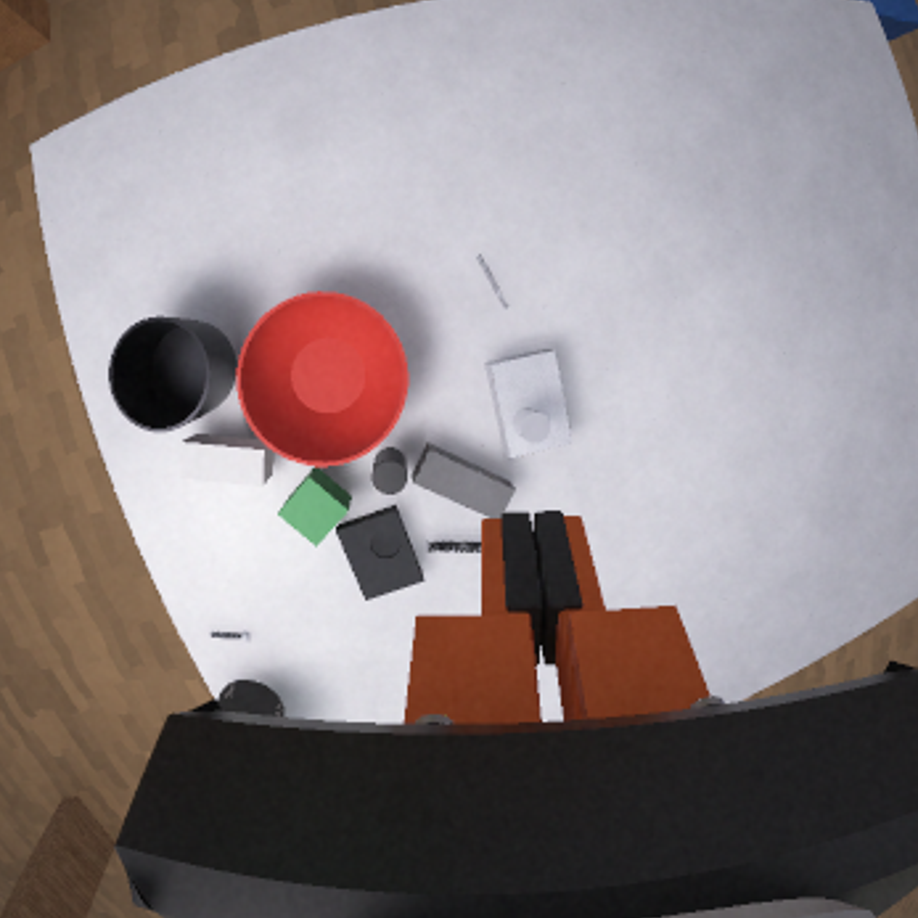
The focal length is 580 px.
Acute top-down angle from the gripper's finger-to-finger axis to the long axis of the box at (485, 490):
28 deg
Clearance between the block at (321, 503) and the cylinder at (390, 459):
3 cm
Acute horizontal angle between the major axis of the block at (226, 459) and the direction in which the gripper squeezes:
8 deg
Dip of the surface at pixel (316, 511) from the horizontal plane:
0 deg
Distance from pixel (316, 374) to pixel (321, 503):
10 cm
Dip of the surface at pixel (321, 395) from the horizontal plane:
1 deg
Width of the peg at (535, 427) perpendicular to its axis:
2 cm
